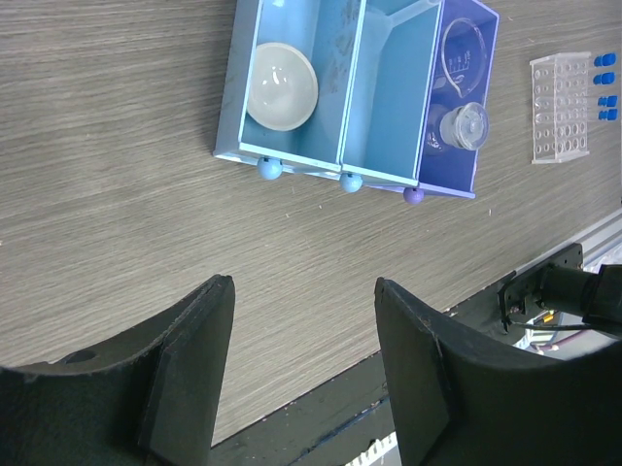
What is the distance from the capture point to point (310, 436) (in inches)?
15.06

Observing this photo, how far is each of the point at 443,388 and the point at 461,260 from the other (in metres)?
0.422

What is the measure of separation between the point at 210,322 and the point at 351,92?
0.675ft

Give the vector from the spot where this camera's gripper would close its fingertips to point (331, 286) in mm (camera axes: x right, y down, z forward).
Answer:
(23, 32, 224)

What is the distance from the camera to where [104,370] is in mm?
55

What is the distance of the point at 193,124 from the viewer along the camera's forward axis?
11.37 inches

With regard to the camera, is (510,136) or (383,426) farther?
(510,136)

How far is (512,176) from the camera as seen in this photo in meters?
0.497

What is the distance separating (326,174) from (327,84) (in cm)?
8.2

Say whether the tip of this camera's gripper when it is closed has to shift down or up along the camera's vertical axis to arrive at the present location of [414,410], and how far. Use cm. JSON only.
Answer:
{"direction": "down", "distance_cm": 2.5}

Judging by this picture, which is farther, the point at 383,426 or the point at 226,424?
the point at 383,426

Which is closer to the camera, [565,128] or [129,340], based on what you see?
[129,340]

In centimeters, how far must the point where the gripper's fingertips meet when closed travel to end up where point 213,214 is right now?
17.7

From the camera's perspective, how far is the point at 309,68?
11.73 inches

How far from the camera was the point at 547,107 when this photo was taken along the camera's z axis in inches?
20.26

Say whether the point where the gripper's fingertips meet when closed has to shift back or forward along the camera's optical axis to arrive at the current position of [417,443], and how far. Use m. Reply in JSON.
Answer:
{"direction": "back", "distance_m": 0.059}

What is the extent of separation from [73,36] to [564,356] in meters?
0.747

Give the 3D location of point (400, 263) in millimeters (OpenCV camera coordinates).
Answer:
(97, 31, 415)

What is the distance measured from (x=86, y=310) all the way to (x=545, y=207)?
57.7 centimetres

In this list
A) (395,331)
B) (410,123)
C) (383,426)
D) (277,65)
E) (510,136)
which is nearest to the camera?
(395,331)

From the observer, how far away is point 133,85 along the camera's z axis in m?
0.265

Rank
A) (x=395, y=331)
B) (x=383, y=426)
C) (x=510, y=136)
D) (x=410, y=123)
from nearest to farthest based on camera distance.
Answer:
(x=395, y=331), (x=410, y=123), (x=383, y=426), (x=510, y=136)

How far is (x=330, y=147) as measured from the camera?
10.75 inches

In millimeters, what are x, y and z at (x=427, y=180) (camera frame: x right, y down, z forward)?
(113, -54, 374)

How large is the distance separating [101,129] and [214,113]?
0.081 m

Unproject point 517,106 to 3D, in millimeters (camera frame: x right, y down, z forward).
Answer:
(263, -165, 484)

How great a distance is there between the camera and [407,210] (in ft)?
1.345
